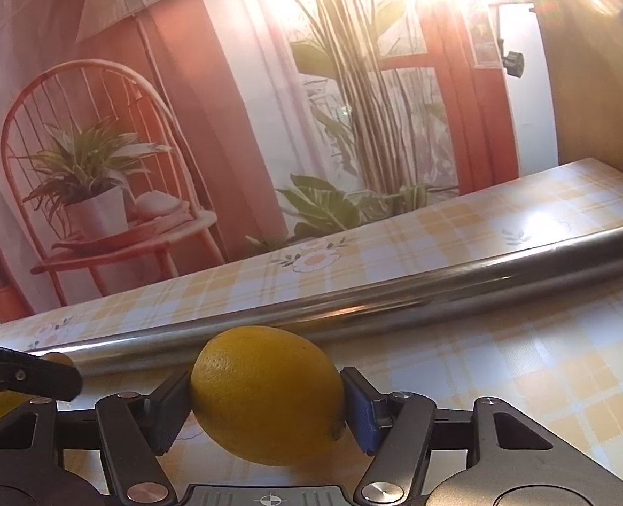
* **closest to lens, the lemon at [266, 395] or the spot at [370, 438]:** The spot at [370, 438].
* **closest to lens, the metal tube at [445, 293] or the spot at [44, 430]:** The spot at [44, 430].
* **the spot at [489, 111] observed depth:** 0.521 metres.
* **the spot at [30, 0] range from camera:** 0.469 metres.
